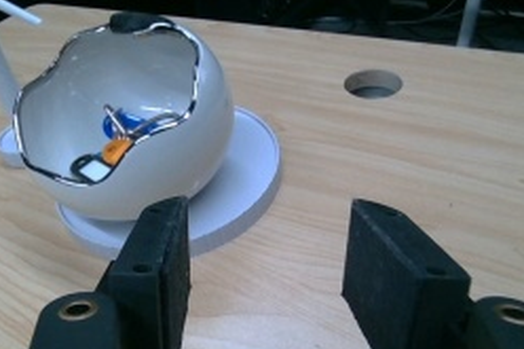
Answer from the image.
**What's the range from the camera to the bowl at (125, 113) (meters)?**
Roughly 0.346 meters.

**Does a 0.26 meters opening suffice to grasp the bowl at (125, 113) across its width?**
yes

